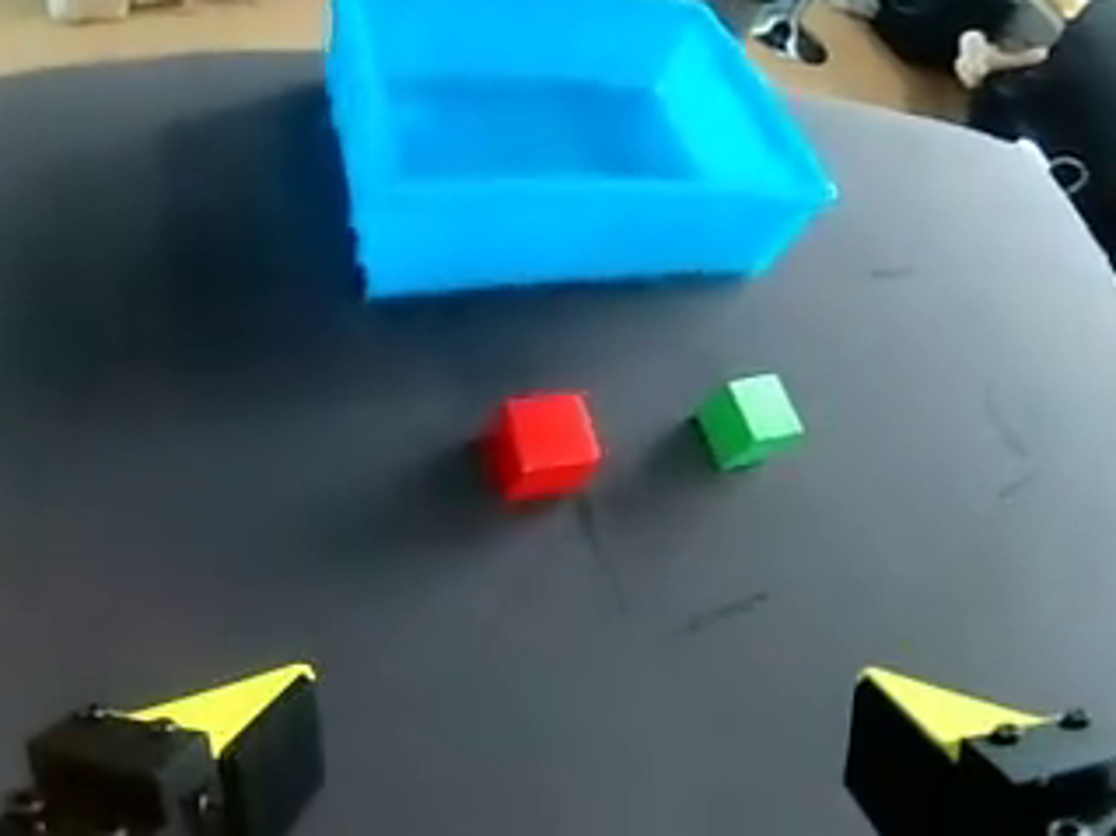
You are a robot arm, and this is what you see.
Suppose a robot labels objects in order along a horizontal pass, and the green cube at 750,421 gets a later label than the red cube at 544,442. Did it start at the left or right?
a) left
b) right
a
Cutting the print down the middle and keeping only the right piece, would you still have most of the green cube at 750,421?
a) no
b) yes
b
